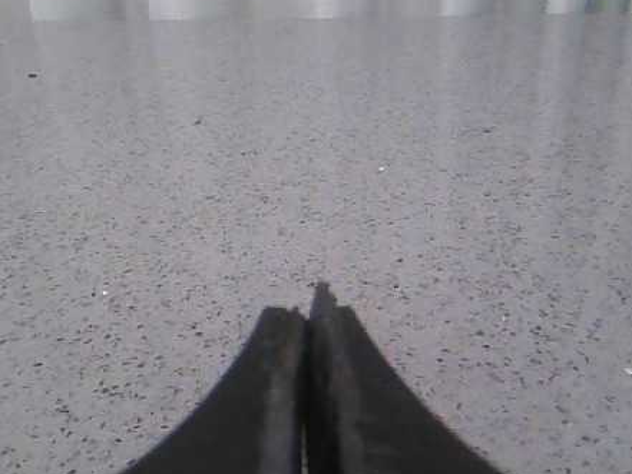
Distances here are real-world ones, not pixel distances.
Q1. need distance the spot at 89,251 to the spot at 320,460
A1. My estimate is 23.0 cm.

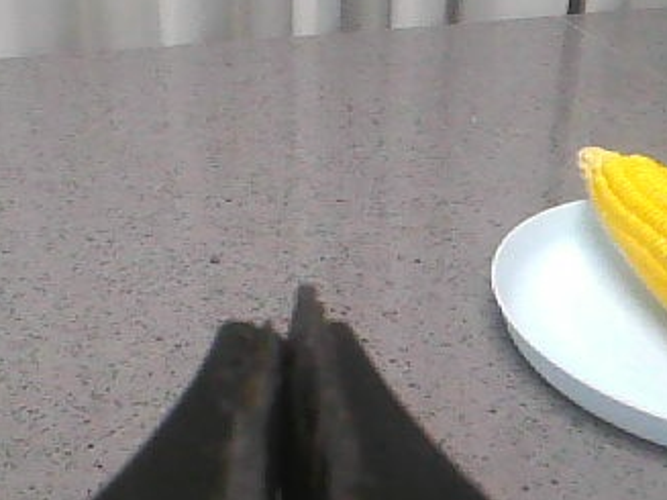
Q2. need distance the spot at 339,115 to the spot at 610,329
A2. My estimate is 27.0 cm.

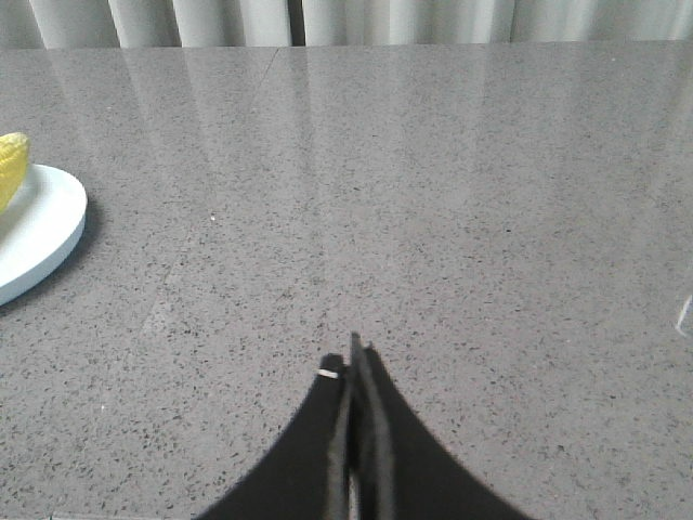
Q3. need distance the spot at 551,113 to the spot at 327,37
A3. My estimate is 34.4 cm.

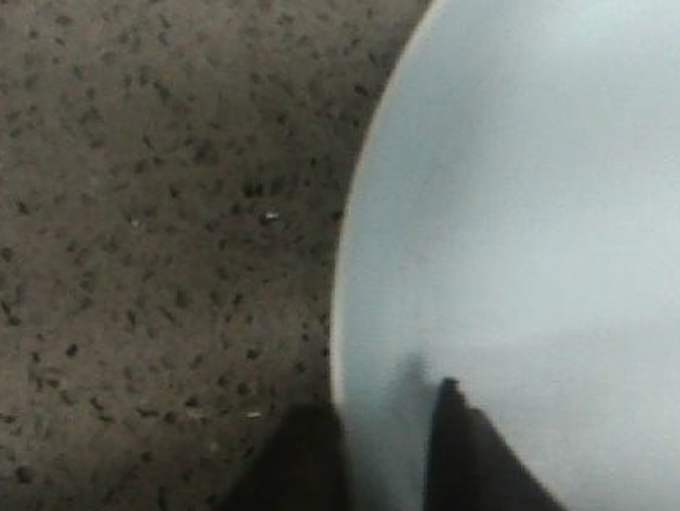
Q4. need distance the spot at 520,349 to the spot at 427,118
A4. My estimate is 4.1 cm.

